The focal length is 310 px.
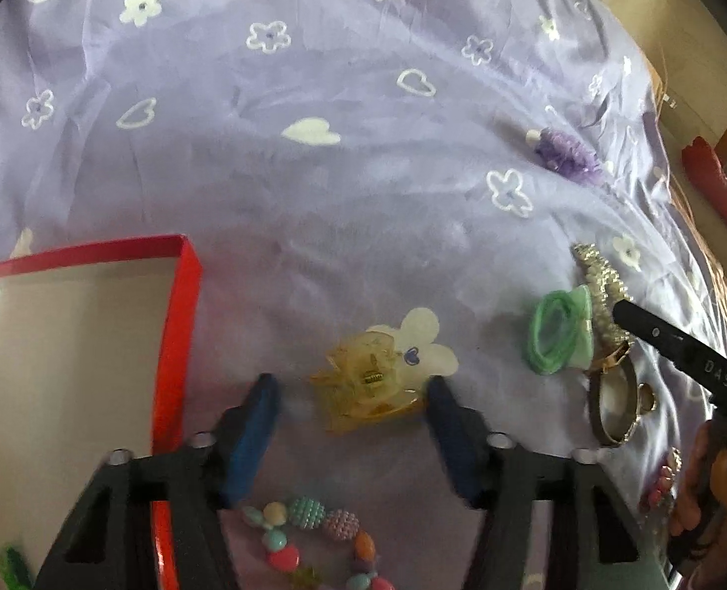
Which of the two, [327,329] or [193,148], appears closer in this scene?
[327,329]

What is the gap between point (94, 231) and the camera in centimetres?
13.1

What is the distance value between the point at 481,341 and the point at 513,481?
0.09m

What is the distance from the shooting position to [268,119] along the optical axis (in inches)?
7.03

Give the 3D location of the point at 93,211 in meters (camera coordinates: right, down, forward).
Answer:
(-0.171, -0.056, 0.135)

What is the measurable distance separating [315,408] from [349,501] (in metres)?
0.04

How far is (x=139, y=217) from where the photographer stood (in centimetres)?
13.8

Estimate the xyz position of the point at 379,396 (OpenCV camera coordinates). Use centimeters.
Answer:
(0.6, 3.5, 10.2)

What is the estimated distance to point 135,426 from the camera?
0.313 feet

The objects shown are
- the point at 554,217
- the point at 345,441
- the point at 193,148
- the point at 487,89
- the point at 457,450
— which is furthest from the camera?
the point at 487,89

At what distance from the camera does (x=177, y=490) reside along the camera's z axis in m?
0.05

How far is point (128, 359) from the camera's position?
0.11 m

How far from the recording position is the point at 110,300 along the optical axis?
0.386 ft

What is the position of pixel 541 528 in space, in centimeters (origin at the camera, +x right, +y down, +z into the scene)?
(8.7, 11.1, 9.7)

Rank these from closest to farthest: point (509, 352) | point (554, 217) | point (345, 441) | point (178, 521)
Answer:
1. point (178, 521)
2. point (345, 441)
3. point (509, 352)
4. point (554, 217)

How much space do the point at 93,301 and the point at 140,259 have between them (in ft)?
0.12

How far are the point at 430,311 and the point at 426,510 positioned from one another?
0.291 ft

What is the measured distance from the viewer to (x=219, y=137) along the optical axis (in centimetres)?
16.4

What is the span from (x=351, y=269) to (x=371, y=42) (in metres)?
0.27

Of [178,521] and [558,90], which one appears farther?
[558,90]

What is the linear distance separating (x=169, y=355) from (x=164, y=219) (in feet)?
0.28

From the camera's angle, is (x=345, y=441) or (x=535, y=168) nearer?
(x=345, y=441)

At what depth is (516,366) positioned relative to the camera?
0.437 ft
